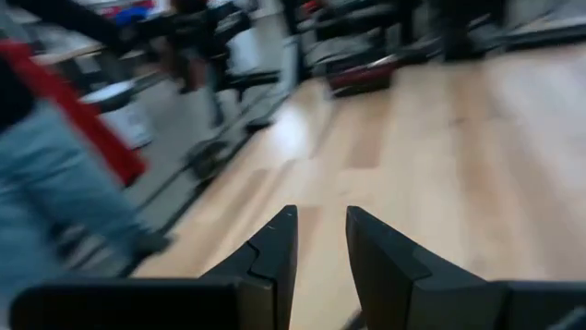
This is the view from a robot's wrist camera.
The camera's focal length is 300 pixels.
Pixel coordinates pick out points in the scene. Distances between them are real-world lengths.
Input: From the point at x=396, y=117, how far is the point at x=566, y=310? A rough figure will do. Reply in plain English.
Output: 466 millimeters
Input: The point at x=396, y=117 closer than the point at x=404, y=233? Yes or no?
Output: no
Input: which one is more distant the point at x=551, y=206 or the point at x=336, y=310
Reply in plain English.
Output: The point at x=551, y=206 is more distant.
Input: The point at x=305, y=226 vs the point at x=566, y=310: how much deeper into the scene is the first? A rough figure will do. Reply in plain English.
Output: It's 280 millimeters deeper.
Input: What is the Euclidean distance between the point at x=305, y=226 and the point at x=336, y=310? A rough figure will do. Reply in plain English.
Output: Looks like 100 millimeters.
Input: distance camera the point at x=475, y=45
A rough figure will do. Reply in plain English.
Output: About 605 millimeters.
